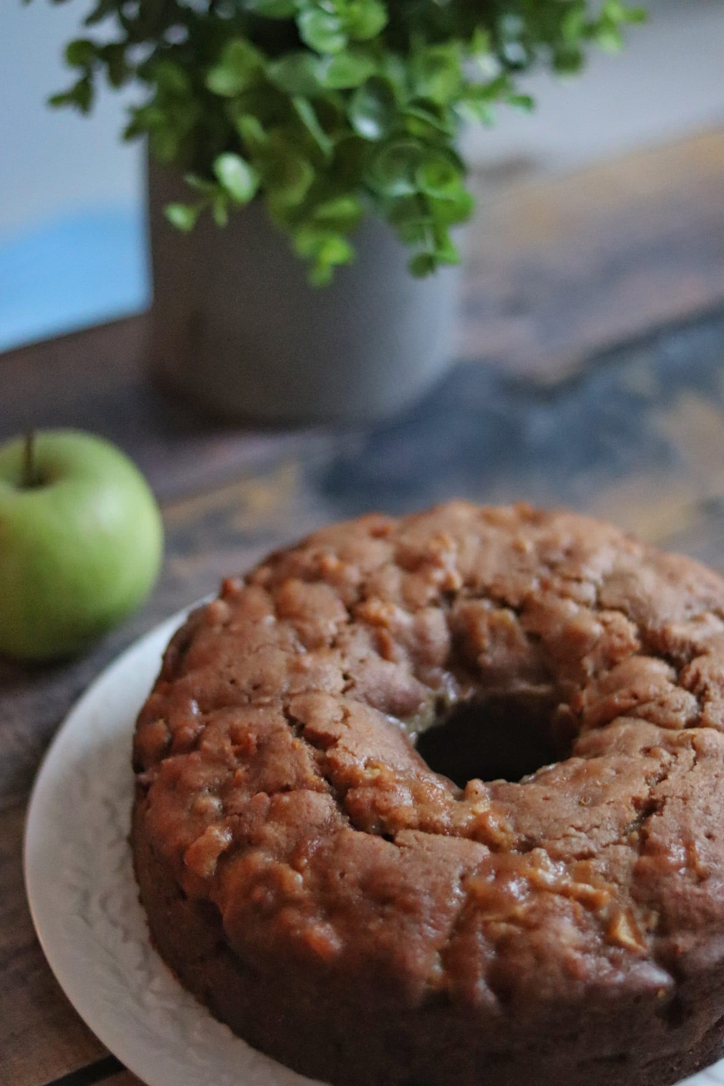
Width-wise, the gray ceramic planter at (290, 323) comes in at 13cm.
